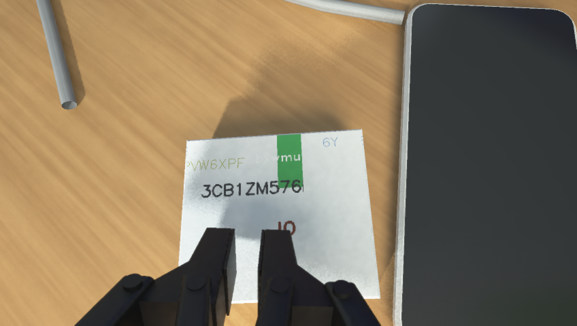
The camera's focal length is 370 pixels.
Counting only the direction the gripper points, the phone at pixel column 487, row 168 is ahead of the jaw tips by 4.0 cm.
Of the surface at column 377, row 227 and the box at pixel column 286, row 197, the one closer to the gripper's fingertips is the box at pixel column 286, row 197.
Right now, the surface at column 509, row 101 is 12.5 cm from the gripper tips.
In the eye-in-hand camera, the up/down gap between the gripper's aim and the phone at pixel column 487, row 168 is 0.8 cm up.
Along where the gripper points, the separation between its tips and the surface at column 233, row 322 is 0.8 cm.
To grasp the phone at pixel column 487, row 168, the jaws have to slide right.
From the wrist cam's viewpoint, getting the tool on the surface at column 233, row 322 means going down.
